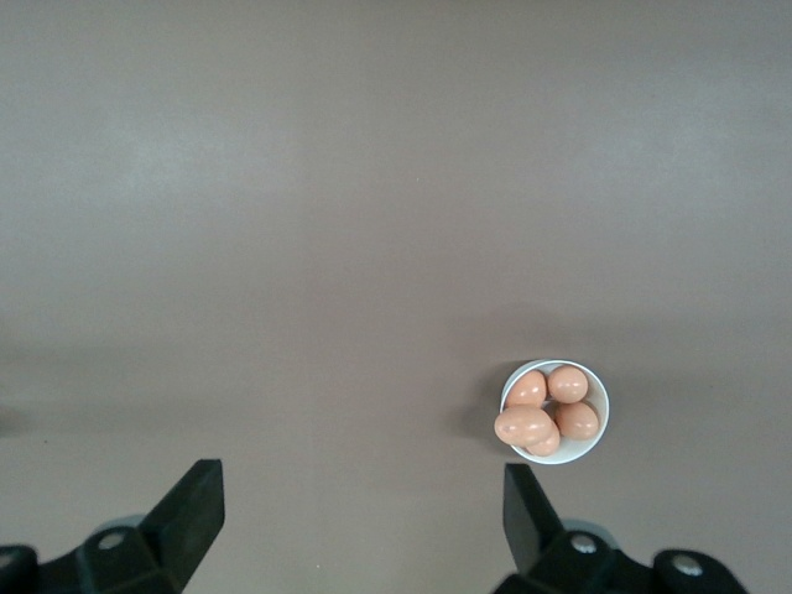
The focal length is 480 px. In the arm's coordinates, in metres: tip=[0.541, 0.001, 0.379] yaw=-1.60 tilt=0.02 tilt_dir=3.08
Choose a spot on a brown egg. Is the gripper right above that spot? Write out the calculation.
Brown egg: pixel (529, 390)
Where the gripper would land: (386, 307)
Offset right in the image ≈ 0.153 m
Offset up in the image ≈ -0.087 m
Image right, in the arm's axes = (cos(yaw), sin(yaw)) = (cos(-1.60), sin(-1.60)) = (-0.029, -1.000)
Image up, in the arm's axes = (-sin(yaw), cos(yaw)) = (1.000, -0.029)
Move = offset right * image right + offset up * image up = 0.153 * (-0.029, -1.000) + (-0.087) * (1.000, -0.029) = (-0.091, -0.150) m
Goal = tip + move = (0.541, 0.001) + (-0.091, -0.150) = (0.450, -0.149) m
Length of the move = sqrt((-0.091)^2 + (-0.150)^2) = 0.175 m
Lined up (within 0.02 m)? 0.175 >= 0.02, so no
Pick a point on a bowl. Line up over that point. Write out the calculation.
Bowl: pixel (571, 451)
Where the gripper would land: (386, 307)
Offset right in the image ≈ 0.202 m
Offset up in the image ≈ -0.158 m
Image right, in the arm's axes = (cos(yaw), sin(yaw)) = (cos(-1.60), sin(-1.60)) = (-0.029, -1.000)
Image up, in the arm's axes = (-sin(yaw), cos(yaw)) = (1.000, -0.029)
Move = offset right * image right + offset up * image up = 0.202 * (-0.029, -1.000) + (-0.158) * (1.000, -0.029) = (-0.164, -0.197) m
Goal = tip + move = (0.541, 0.001) + (-0.164, -0.197) = (0.377, -0.196) m
Length of the move = sqrt((-0.164)^2 + (-0.197)^2) = 0.256 m
Lined up before moving (within 0.02 m)? 0.256 >= 0.02, so no
